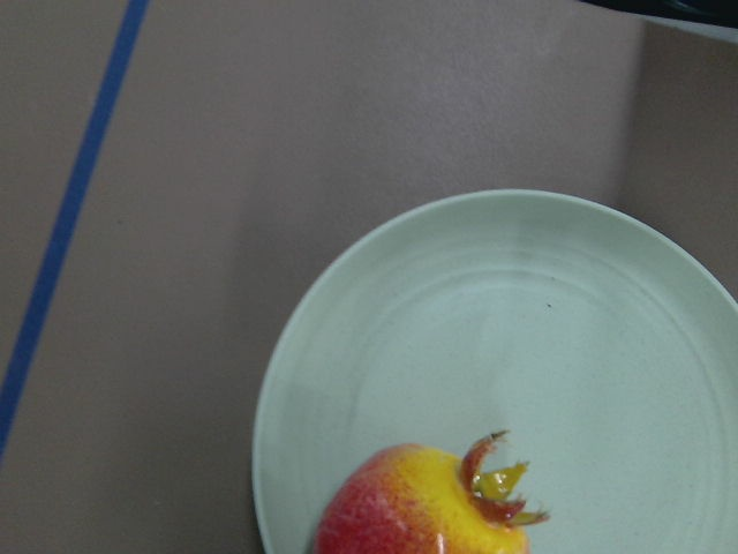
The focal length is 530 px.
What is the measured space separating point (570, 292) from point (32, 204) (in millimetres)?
258

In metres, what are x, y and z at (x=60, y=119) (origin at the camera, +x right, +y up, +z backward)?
(-0.149, 0.075, -0.257)

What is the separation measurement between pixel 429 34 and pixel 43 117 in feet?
0.634

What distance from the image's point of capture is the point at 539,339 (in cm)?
24.8

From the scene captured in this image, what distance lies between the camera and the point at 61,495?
0.238 m

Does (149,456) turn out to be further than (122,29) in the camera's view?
No

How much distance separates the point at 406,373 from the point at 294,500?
0.073 meters

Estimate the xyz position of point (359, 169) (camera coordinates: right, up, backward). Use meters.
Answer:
(-0.005, 0.051, -0.257)

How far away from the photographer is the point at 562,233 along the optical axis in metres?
0.249

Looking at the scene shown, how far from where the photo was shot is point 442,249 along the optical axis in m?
0.248

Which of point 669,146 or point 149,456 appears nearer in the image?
point 149,456

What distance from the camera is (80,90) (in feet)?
0.848

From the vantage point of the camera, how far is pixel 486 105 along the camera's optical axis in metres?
0.263

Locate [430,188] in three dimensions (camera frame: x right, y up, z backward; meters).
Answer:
(0.030, 0.042, -0.258)

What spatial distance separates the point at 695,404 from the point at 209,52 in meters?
0.286

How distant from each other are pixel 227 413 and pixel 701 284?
226 millimetres

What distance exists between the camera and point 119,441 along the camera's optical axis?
0.242 m

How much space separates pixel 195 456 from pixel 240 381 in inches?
1.54

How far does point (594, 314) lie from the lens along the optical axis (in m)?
0.250

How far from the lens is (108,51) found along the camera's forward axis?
0.857ft
